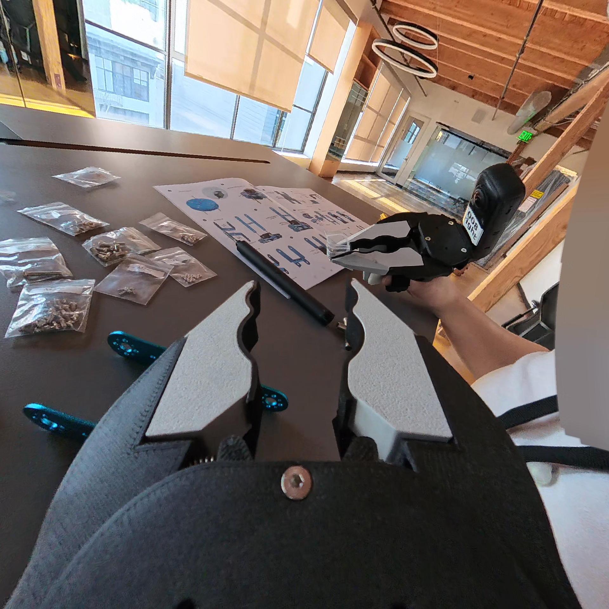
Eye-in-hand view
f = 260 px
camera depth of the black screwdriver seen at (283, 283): 12 in
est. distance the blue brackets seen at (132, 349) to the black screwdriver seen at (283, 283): 6 in
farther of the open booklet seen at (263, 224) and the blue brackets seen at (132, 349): the open booklet
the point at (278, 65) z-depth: 159 in
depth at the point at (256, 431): 7 in
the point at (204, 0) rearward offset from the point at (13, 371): 105 in
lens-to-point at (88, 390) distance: 6 in
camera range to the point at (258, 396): 7 in
